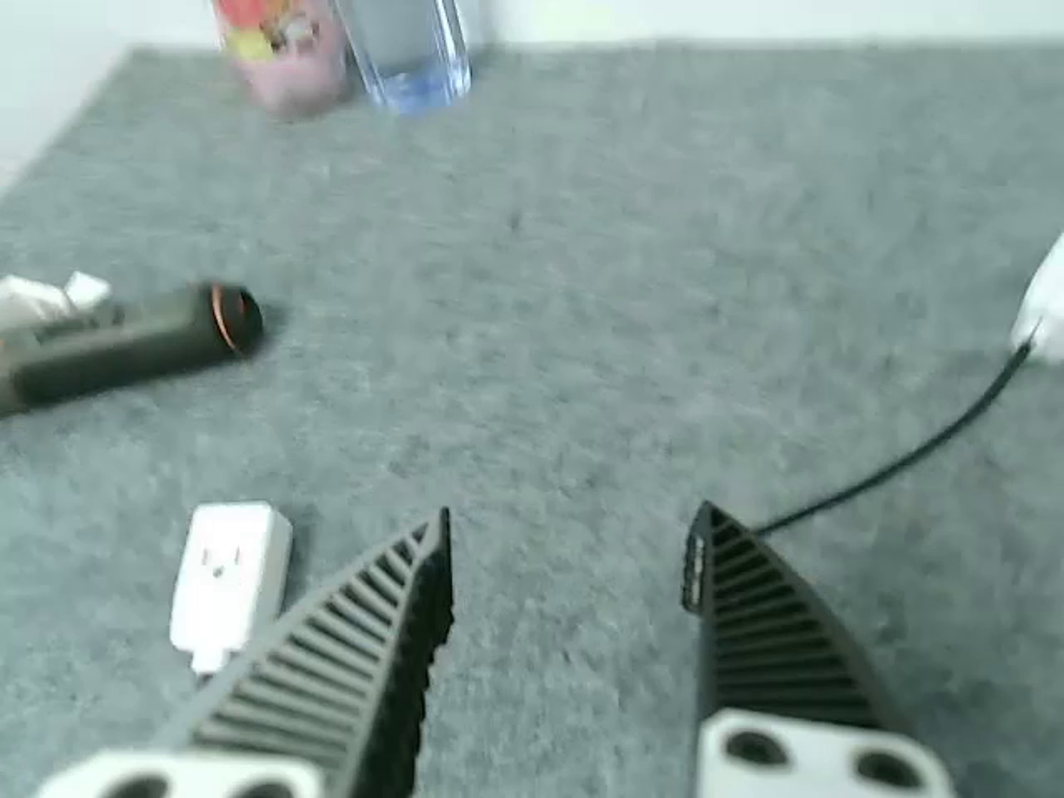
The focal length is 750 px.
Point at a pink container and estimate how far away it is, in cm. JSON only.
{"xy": [286, 45], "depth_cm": 40.4}
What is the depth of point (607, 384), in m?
0.302
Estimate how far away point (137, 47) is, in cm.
53.4
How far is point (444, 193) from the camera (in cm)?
38.9
